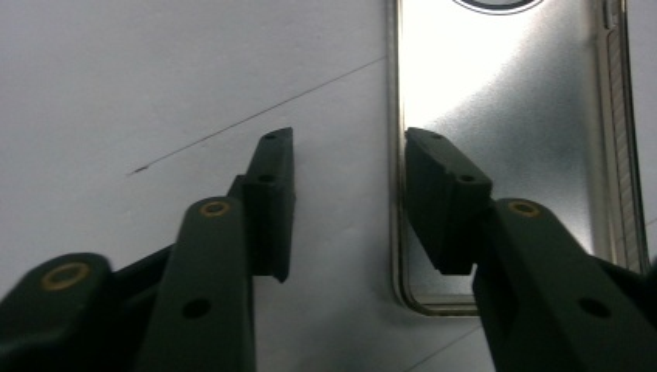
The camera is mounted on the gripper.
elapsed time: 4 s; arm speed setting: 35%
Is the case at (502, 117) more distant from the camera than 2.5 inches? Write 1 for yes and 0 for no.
1
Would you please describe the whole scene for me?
Two dark gripper fingers reach in from the bottom of the view, with a gap between them. On the right, a shiny, silvery, flat object with rounded corners, resembling a phone case, lies on a pale surface. A thin dark line runs diagonally across the surface to the left of it.
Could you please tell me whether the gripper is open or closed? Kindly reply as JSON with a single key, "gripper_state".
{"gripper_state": "open"}
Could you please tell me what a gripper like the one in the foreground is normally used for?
It is normally used for grasping, holding and moving objects.
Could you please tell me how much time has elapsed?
4 seconds.
